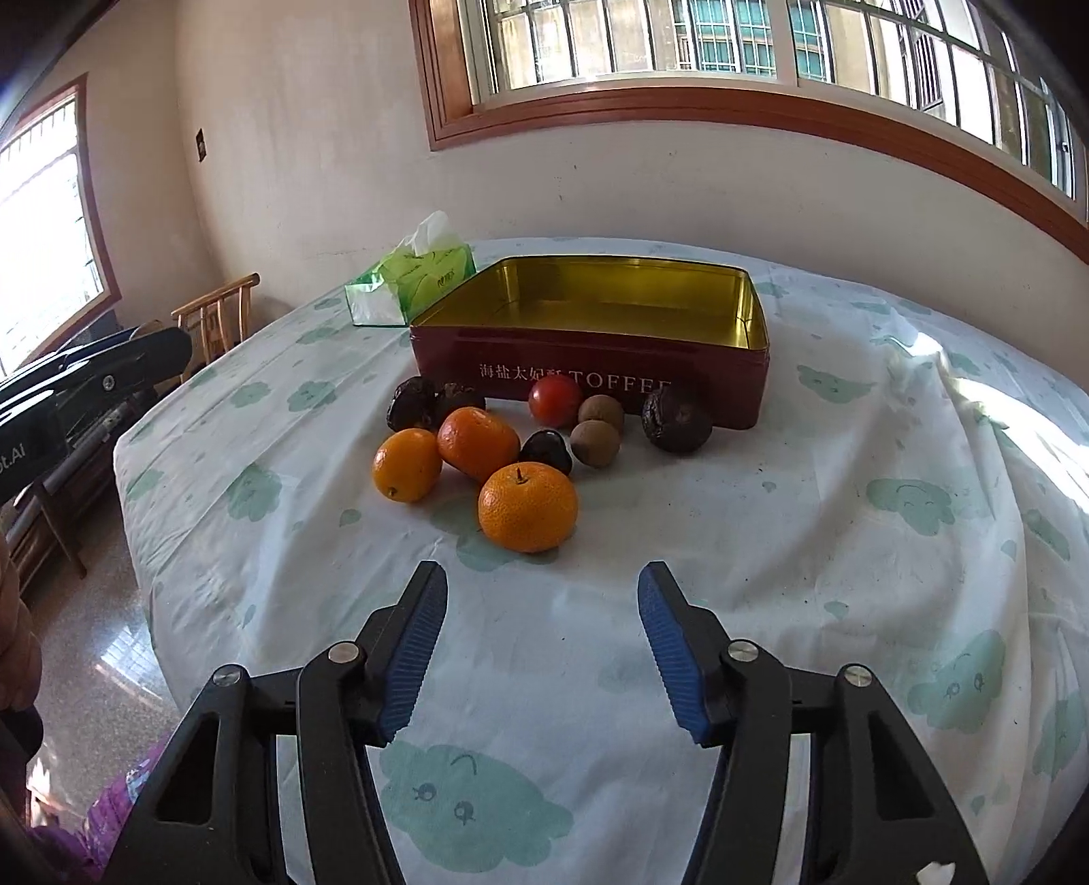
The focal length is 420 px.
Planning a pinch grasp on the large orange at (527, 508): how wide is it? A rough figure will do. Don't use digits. four centimetres
